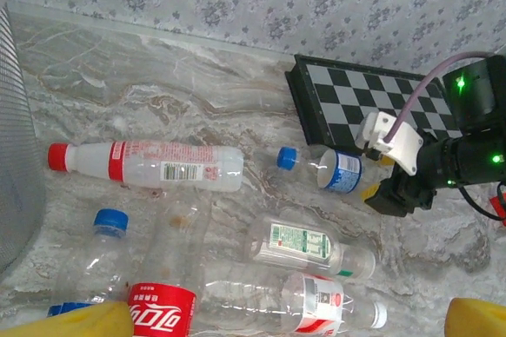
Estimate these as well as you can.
Input: How far must I push the gripper forward so the fingertips line up with the red-and-white labelled bottle at (322, 302)? [inches] Number only.
Output: 8.2
Input: How far must the arm move sideways so the gripper is aligned with the red-and-white labelled bottle at (322, 302)? [inches]
Output: right 1.5
Input: Approach-axis distance from fingertips to the red-capped bottle at (156, 165), please. [inches] Number only.
Output: 10.8
Input: how much left or right till im lined up with the red-capped bottle at (156, 165)
[inches]
Output: left 5.5
